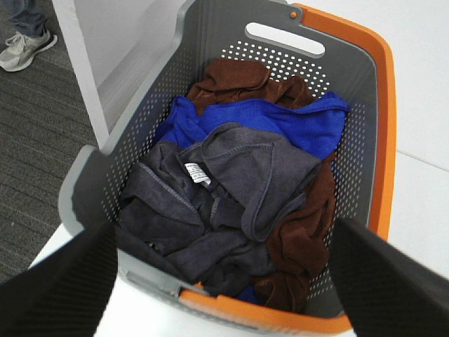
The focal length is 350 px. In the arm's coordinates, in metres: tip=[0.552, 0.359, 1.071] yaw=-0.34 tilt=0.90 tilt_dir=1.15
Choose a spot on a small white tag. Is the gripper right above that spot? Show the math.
Small white tag: at (197, 173)
Spot straight below the gripper: (195, 303)
Error right in the picture ≈ 0.001 m
Error up in the picture ≈ 0.152 m
Picture right, in the arm's axes = (cos(yaw), sin(yaw)) = (cos(-0.34), sin(-0.34)) = (0.943, -0.333)
Picture up, in the arm's axes = (-sin(yaw), cos(yaw)) = (0.333, 0.943)
Move = error right × picture right + error up × picture up = 0.001 × (0.943, -0.333) + 0.152 × (0.333, 0.943) = (0.052, 0.143) m
Target = tip + move = (0.552, 0.359) + (0.052, 0.143) = (0.604, 0.502) m
Length of the move = √(0.052² + 0.143²) = 0.152 m
Lined up (within 0.02 m)? 0.152 ≥ 0.02, so no
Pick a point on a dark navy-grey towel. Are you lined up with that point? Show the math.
Dark navy-grey towel: at (224, 189)
Spot straight below the gripper: (195, 303)
Error right in the picture ≈ 0.037 m
Error up in the picture ≈ 0.144 m
Picture right, in the arm's axes = (cos(yaw), sin(yaw)) = (cos(-0.34), sin(-0.34)) = (0.943, -0.333)
Picture up, in the arm's axes = (-sin(yaw), cos(yaw)) = (0.333, 0.943)
Move = error right × picture right + error up × picture up = 0.037 × (0.943, -0.333) + 0.144 × (0.333, 0.943) = (0.083, 0.123) m
Target = tip + move = (0.552, 0.359) + (0.083, 0.123) = (0.635, 0.482) m
Length of the move = √(0.083² + 0.123²) = 0.148 m
Lined up (within 0.02 m)? 0.148 ≥ 0.02, so no
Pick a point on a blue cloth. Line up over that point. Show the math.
Blue cloth: at (295, 123)
Spot straight below the gripper: (195, 303)
Error right in the picture ≈ 0.142 m
Error up in the picture ≈ 0.264 m
Picture right, in the arm's axes = (cos(yaw), sin(yaw)) = (cos(-0.34), sin(-0.34)) = (0.943, -0.333)
Picture up, in the arm's axes = (-sin(yaw), cos(yaw)) = (0.333, 0.943)
Move = error right × picture right + error up × picture up = 0.142 × (0.943, -0.333) + 0.264 × (0.333, 0.943) = (0.222, 0.202) m
Target = tip + move = (0.552, 0.359) + (0.222, 0.202) = (0.774, 0.561) m
Length of the move = √(0.222² + 0.202²) = 0.300 m
Lined up already (within 0.02 m)? 0.300 ≥ 0.02, so no
